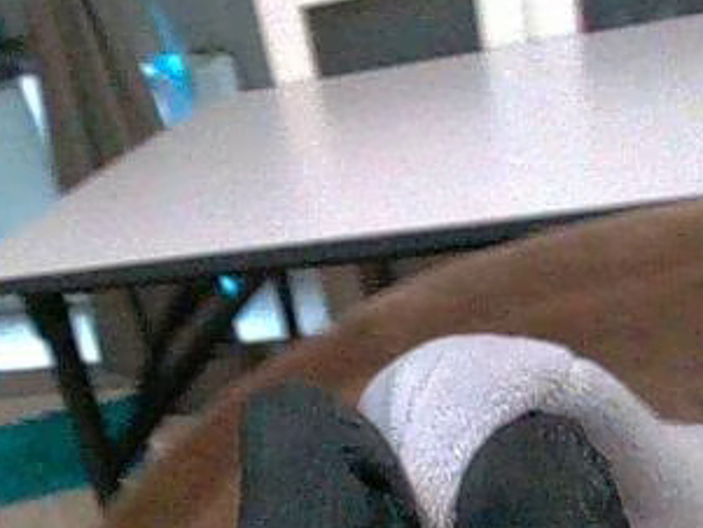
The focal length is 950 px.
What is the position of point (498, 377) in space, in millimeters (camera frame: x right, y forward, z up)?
(13, 86, -10)

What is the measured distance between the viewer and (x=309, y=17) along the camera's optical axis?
124.5 centimetres

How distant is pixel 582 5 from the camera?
1.163 meters

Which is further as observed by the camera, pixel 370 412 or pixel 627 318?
pixel 627 318

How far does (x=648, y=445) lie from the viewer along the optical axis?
0.339ft

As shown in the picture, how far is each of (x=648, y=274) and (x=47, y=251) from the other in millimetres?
510

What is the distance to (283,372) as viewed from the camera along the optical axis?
54.5cm

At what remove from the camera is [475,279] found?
0.563 meters

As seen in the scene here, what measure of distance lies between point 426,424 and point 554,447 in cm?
1.1

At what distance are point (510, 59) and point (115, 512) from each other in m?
0.761

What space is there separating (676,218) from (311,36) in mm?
790

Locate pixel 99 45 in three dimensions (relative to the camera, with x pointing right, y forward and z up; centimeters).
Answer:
(-41.3, 157.2, 35.5)

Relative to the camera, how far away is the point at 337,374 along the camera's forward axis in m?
0.529

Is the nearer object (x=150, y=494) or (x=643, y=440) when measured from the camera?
(x=643, y=440)

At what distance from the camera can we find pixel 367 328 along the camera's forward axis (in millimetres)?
556

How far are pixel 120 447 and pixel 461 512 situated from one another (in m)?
0.868

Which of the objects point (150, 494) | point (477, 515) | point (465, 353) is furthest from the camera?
point (150, 494)

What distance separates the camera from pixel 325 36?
1.251 meters

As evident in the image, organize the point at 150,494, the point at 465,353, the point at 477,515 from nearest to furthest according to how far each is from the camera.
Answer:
the point at 477,515 < the point at 465,353 < the point at 150,494

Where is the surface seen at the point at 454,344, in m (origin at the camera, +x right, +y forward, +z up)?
(0.010, 0.094, -0.008)

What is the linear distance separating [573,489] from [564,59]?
100.7cm

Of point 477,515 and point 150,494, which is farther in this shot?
point 150,494

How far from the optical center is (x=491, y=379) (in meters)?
0.085
